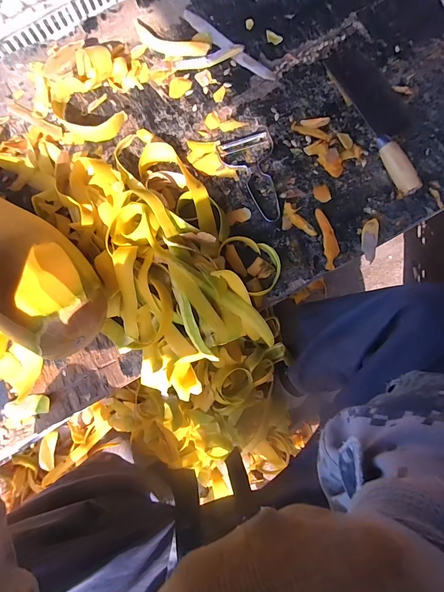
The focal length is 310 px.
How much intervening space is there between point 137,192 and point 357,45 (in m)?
0.482

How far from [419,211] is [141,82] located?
0.518 m

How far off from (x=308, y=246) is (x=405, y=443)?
357mm

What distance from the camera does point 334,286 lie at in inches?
30.52

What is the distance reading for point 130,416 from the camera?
2.221 feet

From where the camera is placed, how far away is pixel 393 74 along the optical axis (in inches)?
21.18

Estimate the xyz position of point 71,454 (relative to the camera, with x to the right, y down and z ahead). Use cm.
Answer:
(-31.7, 33.5, 65.0)

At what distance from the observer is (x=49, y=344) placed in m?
0.365

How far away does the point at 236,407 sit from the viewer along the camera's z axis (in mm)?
631

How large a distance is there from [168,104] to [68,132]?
0.577ft

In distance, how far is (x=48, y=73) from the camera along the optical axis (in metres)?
0.538

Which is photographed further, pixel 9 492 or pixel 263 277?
pixel 9 492

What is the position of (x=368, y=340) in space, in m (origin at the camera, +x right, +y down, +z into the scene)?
(0.183, 0.056, 0.385)

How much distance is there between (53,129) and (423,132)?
630 mm

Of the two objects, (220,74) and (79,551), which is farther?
(220,74)

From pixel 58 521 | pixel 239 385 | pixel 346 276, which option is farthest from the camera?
pixel 346 276

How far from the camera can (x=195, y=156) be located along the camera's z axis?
1.672 ft

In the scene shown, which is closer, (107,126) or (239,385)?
(107,126)

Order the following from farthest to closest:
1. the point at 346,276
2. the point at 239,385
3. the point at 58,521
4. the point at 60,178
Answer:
the point at 346,276 → the point at 239,385 → the point at 60,178 → the point at 58,521

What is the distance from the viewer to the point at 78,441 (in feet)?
2.158

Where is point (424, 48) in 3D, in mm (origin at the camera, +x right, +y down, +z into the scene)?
(365, -447, 556)

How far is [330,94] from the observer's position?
20.65 inches

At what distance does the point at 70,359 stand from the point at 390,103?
2.195ft
